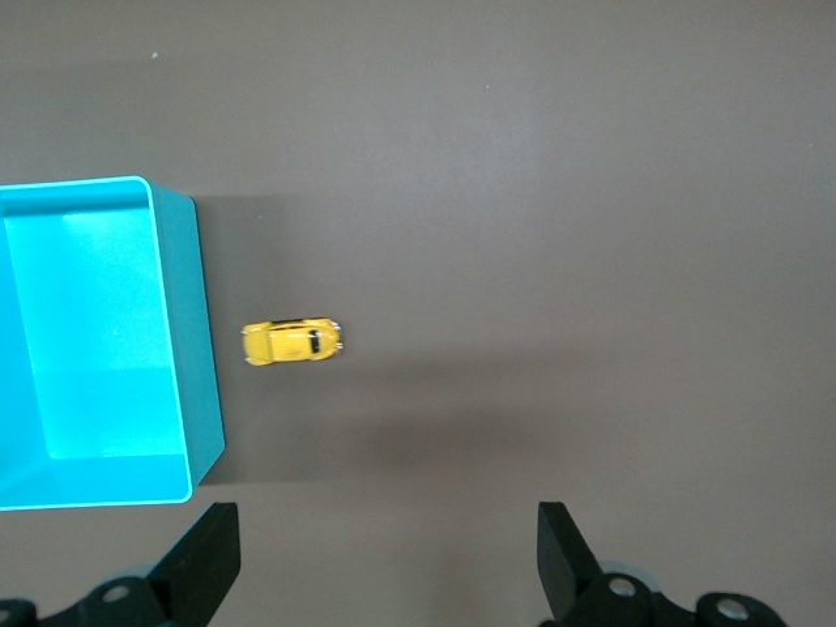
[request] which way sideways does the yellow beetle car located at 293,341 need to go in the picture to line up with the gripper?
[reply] Right.
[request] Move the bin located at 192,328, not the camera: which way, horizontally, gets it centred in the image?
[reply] Right.
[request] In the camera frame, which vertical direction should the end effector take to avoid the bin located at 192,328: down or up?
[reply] Down.
